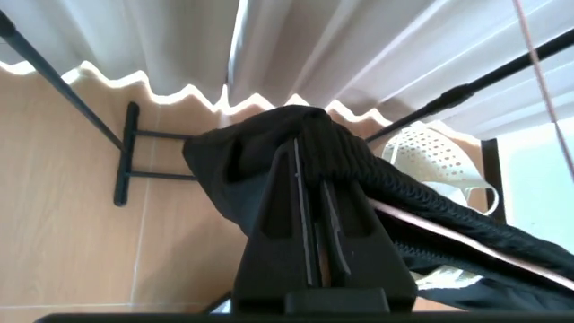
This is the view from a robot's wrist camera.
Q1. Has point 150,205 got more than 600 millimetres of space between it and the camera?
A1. yes

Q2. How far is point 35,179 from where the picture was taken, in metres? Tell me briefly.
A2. The camera is separated from point 35,179 by 1.023 metres.

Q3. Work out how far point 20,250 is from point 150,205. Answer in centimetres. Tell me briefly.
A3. Going straight from point 20,250 to point 150,205 covers 42.1 centimetres.

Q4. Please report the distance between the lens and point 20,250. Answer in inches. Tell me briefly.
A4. From the lens, point 20,250 is about 38.1 inches away.

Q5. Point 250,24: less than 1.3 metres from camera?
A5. yes

